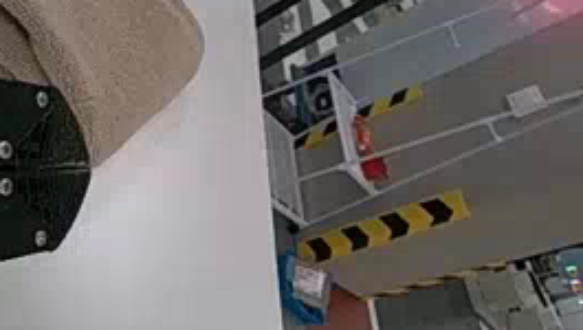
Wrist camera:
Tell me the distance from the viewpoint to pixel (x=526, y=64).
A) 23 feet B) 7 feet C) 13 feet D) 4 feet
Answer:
B
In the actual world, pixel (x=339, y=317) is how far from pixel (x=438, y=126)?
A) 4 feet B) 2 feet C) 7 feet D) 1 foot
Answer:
A
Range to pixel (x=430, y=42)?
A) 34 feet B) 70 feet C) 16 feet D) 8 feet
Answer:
D
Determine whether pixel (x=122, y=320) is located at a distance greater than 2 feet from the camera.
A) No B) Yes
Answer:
A
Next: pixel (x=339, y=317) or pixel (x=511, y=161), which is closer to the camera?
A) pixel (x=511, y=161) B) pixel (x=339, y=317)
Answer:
A
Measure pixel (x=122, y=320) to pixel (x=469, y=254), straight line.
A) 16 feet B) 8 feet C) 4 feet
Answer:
B
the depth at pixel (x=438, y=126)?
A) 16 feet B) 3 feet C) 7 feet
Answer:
C
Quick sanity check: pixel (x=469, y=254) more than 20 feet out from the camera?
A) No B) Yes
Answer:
A
